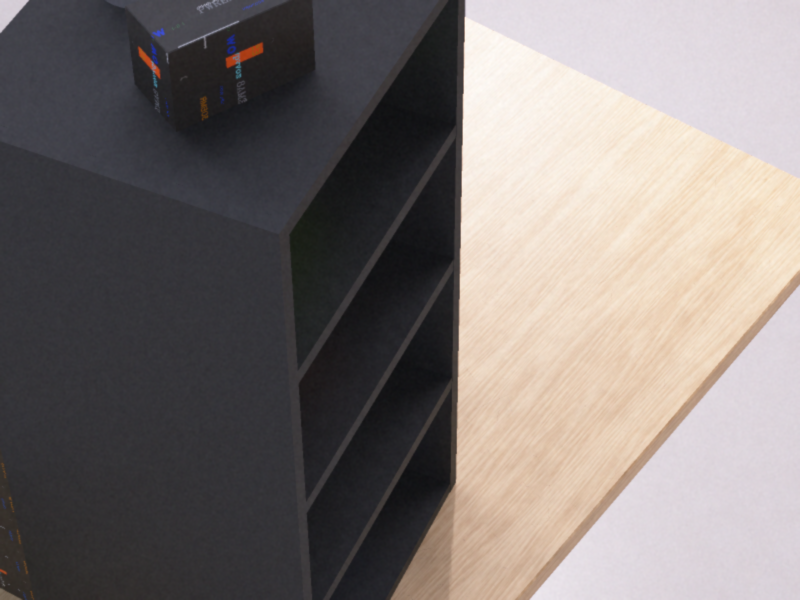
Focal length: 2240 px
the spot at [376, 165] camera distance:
1.93 metres.
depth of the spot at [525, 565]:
2.29 metres.
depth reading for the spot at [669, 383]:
2.45 metres.
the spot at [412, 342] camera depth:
2.21 metres.
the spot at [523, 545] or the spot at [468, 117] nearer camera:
The spot at [523, 545].
